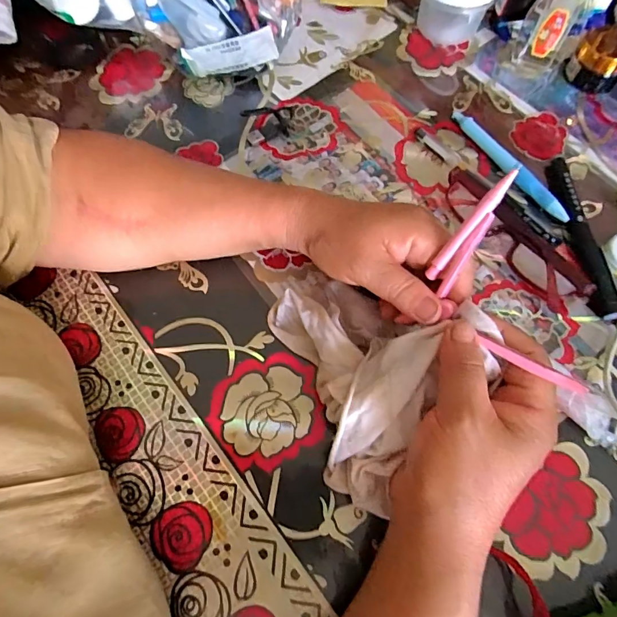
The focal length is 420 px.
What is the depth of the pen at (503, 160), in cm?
34.1
